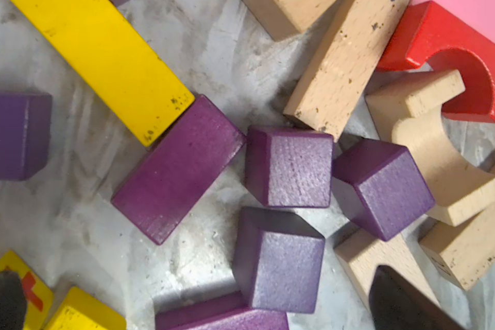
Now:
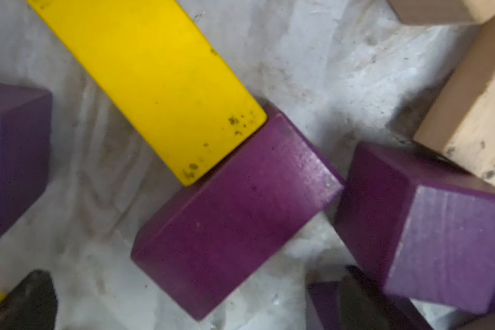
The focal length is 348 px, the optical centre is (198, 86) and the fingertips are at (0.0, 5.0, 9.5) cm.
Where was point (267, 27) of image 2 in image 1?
[193, 46]
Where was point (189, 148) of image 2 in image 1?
[147, 119]
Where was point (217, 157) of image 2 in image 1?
[165, 125]
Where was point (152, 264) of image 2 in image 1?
[125, 204]
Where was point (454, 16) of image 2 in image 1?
[291, 31]
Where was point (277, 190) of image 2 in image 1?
[204, 145]
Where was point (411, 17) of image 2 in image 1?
[276, 36]
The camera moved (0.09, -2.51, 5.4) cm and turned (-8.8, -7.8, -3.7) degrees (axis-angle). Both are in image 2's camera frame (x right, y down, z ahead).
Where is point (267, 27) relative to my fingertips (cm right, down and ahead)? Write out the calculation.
Same point in image 1: (193, 46)
Lens distortion: small
With the camera's turn undone = (193, 46) rotated by (8.8, 7.8, 3.7) degrees = (246, -9)
Parallax in y = -9 - 27 = -36 px
Pixels from centre = -9 - 86 = -95 px
Depth = (focal length × move down - pixels from centre × move ahead) / parallax = (348 × (-2.51) - (-95) × 5.4) / (-36) = (-873.48 - (-513)) / (-36) = -360.48 / (-36) = 10.0 cm
Right of the camera = (x - centre x) × depth / focal length = (267 - 198) × 10.0 / 348 = 2.0 cm
Down from the camera = (y - centre y) × depth / focal length = (27 - 86) × 10.0 / 348 = -1.7 cm
Offset = (right, down, depth) - fingertips = (2.0, -1.7, 10.0) - (0.0, 5.0, 9.5) = (2.0, -6.7, 0.5) cm
Would the fingertips close on that exact spot? no
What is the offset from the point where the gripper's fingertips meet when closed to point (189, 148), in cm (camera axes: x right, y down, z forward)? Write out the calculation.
Same point in image 1: (147, 119)
Lens distortion: small
With the camera's turn undone = (147, 119) rotated by (8.8, 7.8, 3.7) degrees = (195, 64)
Parallax in y = 64 - 148 = -84 px
Pixels from centre = 64 - 86 = -22 px
Depth = (focal length × move down - pixels from centre × move ahead) / parallax = (348 × (-2.51) - (-22) × 5.4) / (-84) = (-873.48 - (-118.8)) / (-84) = -754.68 / (-84) = 9.0 cm
Right of the camera = (x - centre x) × depth / focal length = (189 - 198) × 9.0 / 348 = -0.2 cm
Down from the camera = (y - centre y) × depth / focal length = (148 - 86) × 9.0 / 348 = 1.6 cm
Offset = (right, down, depth) - fingertips = (-0.2, 1.6, 9.0) - (0.0, 5.0, 9.5) = (-0.2, -3.4, -0.5) cm
Would the fingertips close on that exact spot? no
